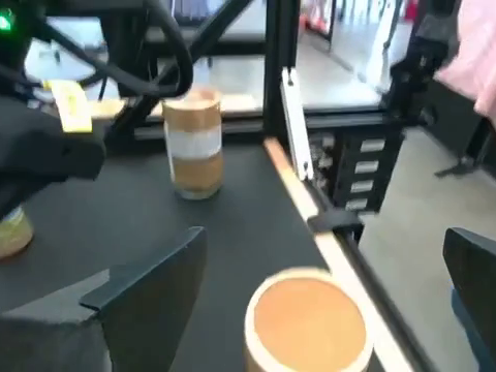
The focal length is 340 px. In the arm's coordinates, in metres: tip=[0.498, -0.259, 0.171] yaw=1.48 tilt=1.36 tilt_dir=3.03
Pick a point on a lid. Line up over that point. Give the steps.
Lid: at (307, 316)
Where the gripper would land: (306, 348)
Gap right in the image ≈ 0.001 m
Gap up in the image ≈ 0.015 m
Image right, in the arm's axes = (cos(yaw), sin(yaw)) = (cos(1.48), sin(1.48)) = (0.091, 0.996)
Image up, in the arm's axes = (-sin(yaw), cos(yaw)) = (-0.996, 0.091)
Move = gap right × image right + gap up × image up = 0.001 × (0.091, 0.996) + 0.015 × (-0.996, 0.091) = (-0.015, 0.002) m
Goal = tip + move = (0.498, -0.259) + (-0.015, 0.002) = (0.483, -0.257) m
Length of the move = √((-0.015)² + 0.002²) = 0.015 m
Lined up already (within 0.02 m)? 0.015 < 0.02, so yes
